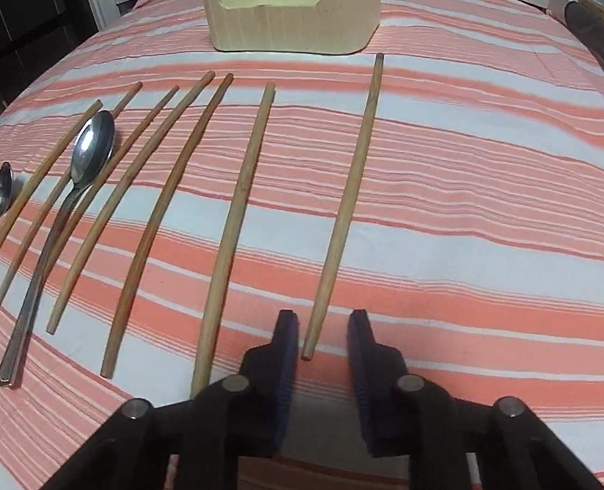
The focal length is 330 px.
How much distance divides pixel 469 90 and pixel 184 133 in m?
0.210

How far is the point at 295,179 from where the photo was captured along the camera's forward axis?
0.563 feet

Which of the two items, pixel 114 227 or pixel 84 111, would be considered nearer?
pixel 114 227

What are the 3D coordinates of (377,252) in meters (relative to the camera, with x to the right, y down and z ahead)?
(0.033, 0.003, 0.143)

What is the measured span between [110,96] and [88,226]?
0.573 ft

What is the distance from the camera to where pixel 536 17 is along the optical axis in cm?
33.3

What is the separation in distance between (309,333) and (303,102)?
6.15 inches

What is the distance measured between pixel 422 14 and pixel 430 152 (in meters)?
0.272

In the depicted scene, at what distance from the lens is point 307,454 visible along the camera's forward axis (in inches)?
3.95

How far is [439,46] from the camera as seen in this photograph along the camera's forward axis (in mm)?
256

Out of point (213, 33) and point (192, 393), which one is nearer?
point (192, 393)

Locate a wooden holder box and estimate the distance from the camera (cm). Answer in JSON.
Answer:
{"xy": [291, 5], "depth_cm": 22.5}

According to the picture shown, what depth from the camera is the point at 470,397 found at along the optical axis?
10.4 cm

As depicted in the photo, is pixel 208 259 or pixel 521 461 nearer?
pixel 521 461

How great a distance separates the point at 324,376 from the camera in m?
0.116

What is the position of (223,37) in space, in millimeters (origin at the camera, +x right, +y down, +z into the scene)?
(-80, -200, 271)

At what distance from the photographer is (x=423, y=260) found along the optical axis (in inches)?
5.42

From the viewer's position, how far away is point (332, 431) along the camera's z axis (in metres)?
0.104
